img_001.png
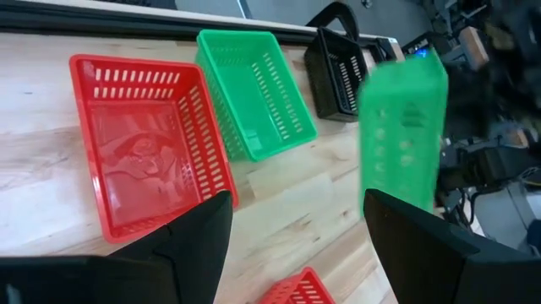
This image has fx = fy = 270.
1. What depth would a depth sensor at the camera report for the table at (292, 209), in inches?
14.7
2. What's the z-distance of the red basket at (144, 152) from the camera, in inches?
10.9
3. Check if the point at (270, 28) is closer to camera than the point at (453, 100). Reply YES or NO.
NO.
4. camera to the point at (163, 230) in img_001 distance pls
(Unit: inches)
2.8
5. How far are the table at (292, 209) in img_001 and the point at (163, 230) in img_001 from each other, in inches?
12.3
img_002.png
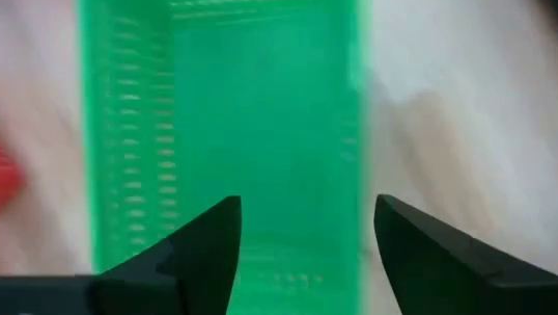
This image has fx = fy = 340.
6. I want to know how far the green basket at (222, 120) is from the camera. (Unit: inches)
8.2
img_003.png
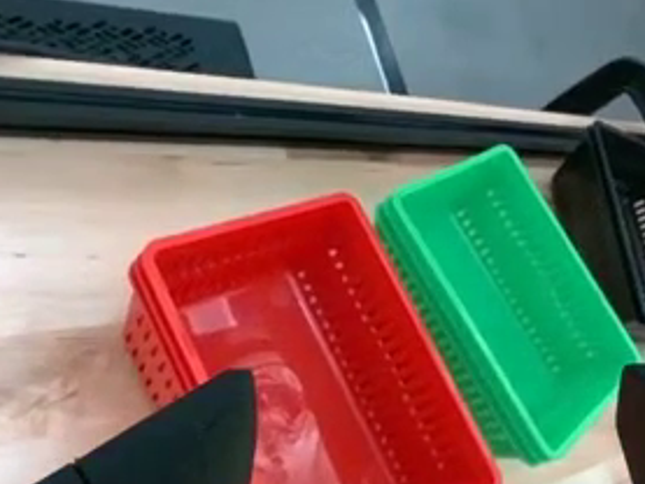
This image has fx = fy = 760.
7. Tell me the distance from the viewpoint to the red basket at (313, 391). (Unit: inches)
14.5
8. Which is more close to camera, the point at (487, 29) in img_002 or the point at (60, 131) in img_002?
point at (487, 29) in img_002
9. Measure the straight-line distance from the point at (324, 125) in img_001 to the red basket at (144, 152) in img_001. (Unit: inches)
11.7
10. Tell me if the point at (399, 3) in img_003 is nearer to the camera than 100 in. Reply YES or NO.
YES.
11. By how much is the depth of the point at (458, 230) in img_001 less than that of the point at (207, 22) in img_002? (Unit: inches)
5.4
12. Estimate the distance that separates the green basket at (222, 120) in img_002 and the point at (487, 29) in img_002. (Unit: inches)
6.5
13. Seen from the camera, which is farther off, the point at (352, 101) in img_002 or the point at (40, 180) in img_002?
point at (40, 180) in img_002
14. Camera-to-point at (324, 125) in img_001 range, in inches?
18.6
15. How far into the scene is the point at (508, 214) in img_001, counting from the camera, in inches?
116.3
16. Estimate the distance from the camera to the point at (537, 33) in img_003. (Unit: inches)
95.2
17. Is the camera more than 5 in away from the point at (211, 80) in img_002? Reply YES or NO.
YES.
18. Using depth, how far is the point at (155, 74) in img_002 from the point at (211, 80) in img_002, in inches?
1.3
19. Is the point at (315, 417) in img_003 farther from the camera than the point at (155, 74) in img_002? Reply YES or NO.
YES.
